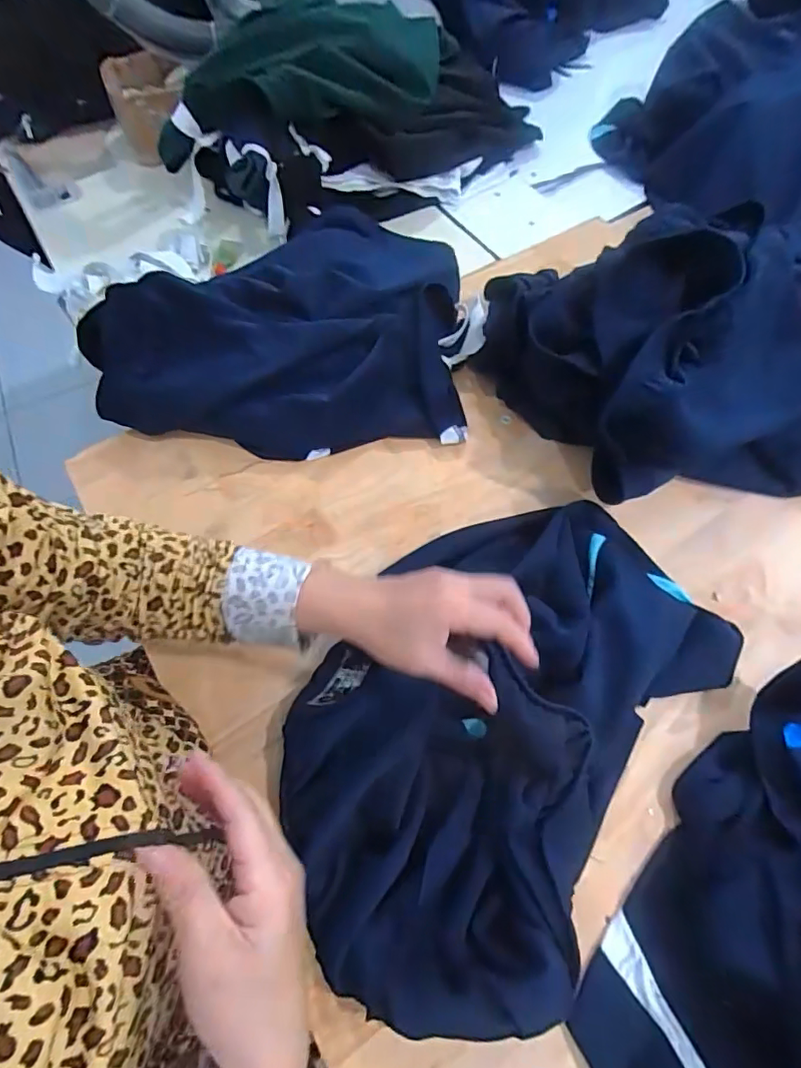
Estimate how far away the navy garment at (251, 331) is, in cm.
61.6
